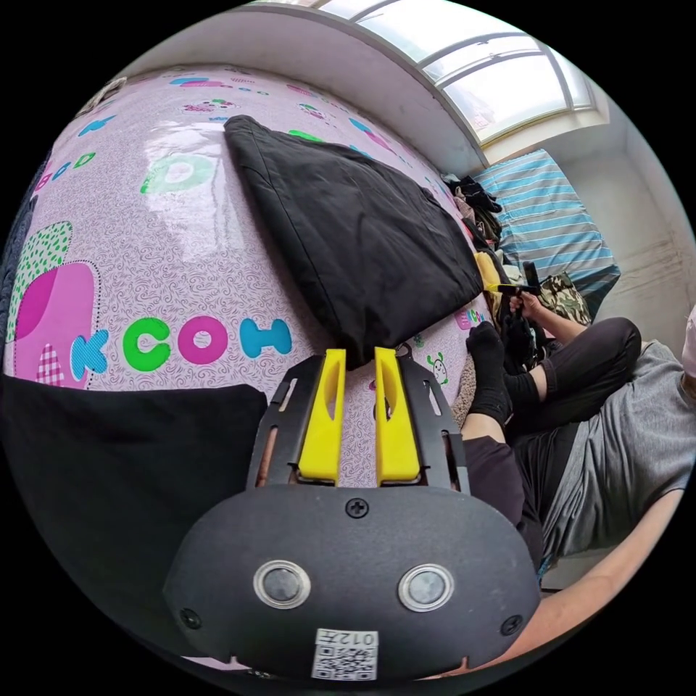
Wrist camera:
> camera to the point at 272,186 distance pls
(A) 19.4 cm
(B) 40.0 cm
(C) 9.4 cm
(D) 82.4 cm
A
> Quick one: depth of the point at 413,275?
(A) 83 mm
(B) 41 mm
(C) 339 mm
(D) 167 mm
C
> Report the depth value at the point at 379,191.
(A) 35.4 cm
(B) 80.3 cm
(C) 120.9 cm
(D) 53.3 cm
A
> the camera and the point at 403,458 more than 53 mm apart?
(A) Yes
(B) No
A
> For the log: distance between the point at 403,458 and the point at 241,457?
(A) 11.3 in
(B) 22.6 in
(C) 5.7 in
C
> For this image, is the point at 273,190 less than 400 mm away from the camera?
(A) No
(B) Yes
B
